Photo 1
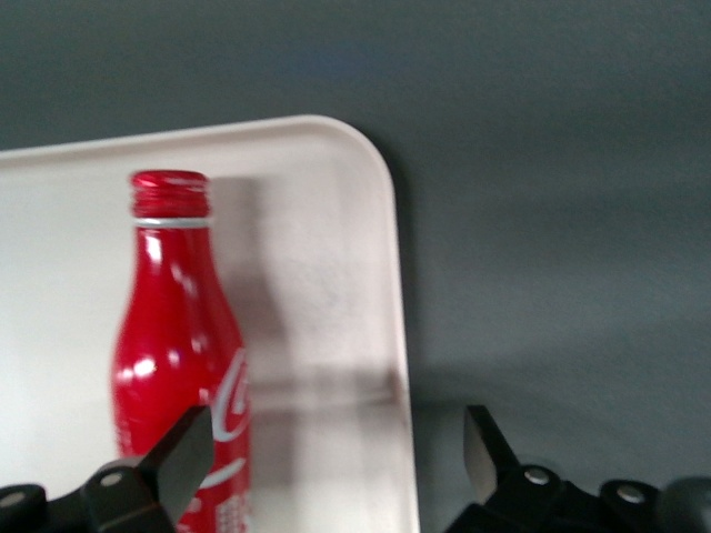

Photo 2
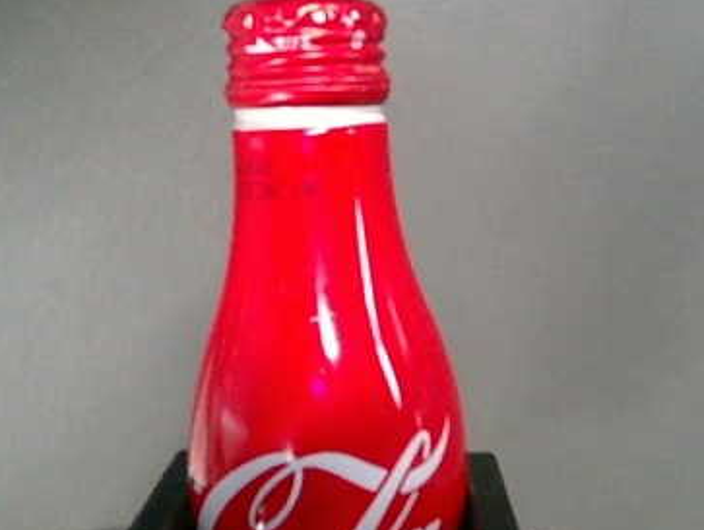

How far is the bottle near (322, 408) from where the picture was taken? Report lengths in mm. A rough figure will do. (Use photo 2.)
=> About 114mm
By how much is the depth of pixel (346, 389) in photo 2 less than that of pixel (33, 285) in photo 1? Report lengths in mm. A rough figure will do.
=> 94mm
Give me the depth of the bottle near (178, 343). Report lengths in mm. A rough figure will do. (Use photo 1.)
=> About 156mm
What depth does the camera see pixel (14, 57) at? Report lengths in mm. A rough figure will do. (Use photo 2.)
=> About 308mm
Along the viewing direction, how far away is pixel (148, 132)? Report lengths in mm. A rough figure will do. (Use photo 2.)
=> About 315mm
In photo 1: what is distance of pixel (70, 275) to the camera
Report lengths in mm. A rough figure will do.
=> About 206mm
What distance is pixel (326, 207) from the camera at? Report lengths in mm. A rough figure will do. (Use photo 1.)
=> About 189mm
